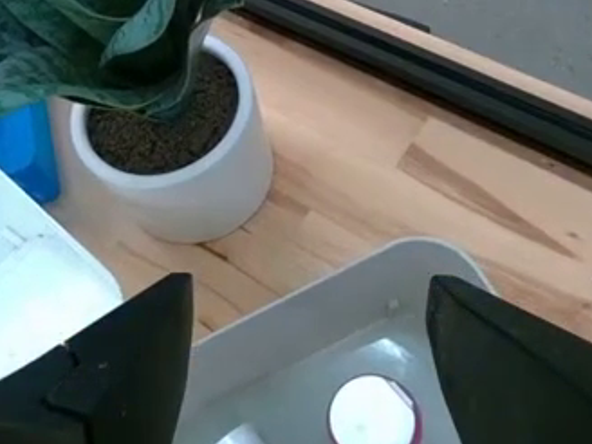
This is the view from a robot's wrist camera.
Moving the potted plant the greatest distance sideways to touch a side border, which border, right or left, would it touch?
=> Right.
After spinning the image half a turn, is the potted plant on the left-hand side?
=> No.
